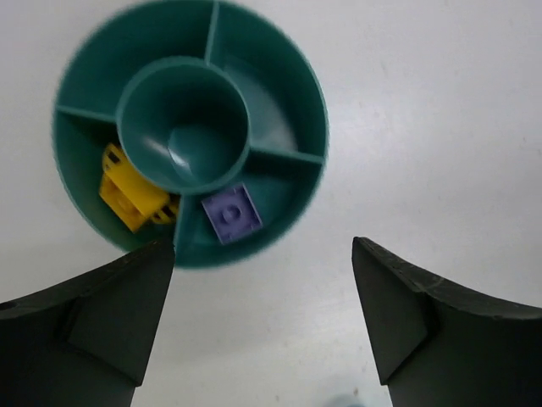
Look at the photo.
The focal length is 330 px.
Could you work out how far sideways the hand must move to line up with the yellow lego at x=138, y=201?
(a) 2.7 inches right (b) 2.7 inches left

b

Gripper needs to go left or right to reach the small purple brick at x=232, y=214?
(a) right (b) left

b

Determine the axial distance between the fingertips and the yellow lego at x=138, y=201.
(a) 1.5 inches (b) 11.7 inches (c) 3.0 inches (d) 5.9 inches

a

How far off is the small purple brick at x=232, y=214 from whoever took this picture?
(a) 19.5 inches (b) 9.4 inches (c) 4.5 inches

b

